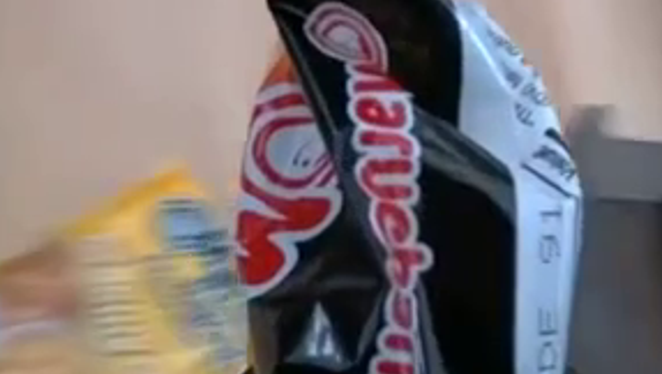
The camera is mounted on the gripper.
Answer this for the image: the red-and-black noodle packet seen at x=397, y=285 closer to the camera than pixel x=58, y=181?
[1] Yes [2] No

[1]

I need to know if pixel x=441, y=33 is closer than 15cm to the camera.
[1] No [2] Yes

[2]

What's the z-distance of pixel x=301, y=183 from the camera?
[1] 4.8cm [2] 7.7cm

[2]

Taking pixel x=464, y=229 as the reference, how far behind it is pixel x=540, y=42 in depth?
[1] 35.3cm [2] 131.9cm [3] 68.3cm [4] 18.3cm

[1]

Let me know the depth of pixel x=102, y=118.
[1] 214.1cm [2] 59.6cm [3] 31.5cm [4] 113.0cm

[3]

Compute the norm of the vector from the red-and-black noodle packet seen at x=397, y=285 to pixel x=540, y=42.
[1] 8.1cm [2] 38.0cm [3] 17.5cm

[2]

